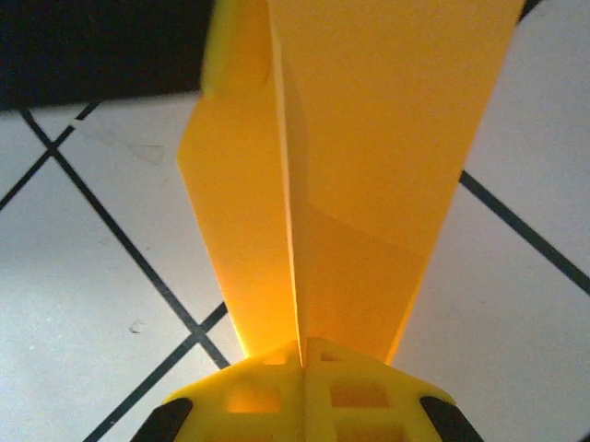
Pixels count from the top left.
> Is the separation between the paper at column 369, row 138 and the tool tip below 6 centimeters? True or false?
False
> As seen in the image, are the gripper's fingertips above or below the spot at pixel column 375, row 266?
Below
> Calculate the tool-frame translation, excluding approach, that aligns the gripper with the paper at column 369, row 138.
Right: 2.3 centimeters, up: 4.4 centimeters
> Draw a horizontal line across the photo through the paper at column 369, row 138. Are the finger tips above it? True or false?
False
